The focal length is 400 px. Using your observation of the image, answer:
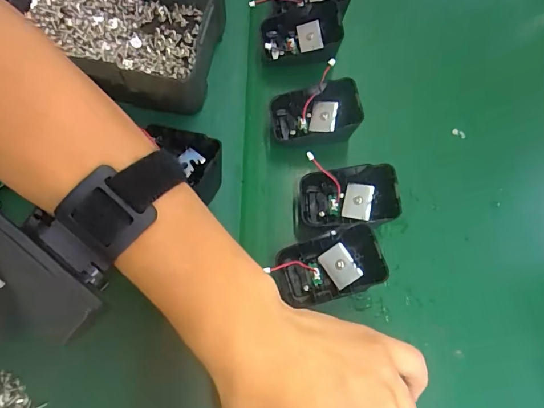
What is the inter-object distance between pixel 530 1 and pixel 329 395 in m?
0.891

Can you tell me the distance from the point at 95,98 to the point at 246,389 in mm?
156

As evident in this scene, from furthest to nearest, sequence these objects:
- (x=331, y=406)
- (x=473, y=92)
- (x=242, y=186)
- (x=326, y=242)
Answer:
(x=473, y=92), (x=242, y=186), (x=326, y=242), (x=331, y=406)

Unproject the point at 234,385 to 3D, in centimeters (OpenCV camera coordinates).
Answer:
(-1.8, 8.7, 19.3)

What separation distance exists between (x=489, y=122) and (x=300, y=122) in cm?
84.3

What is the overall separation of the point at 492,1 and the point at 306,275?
777mm

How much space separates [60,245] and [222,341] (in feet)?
0.297

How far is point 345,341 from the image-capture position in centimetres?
21.0

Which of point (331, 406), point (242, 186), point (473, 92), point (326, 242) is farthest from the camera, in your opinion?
point (473, 92)

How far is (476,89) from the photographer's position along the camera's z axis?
931mm

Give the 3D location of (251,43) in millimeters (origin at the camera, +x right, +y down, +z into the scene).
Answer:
(-19, -148, 373)

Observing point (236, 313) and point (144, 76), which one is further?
point (144, 76)

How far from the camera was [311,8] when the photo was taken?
1.144ft

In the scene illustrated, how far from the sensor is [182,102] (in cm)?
31.2

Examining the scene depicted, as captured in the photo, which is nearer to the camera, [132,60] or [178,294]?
[178,294]

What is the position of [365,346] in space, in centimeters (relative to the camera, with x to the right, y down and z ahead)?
(4.8, 7.4, 20.9)

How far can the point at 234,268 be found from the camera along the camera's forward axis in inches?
8.08

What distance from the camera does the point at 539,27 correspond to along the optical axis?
2.634 feet

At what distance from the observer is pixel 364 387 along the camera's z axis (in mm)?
192

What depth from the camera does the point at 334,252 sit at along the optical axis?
284 mm

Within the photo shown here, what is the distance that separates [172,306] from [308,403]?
0.255 ft

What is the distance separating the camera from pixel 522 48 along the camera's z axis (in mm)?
850

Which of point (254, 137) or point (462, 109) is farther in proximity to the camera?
point (462, 109)
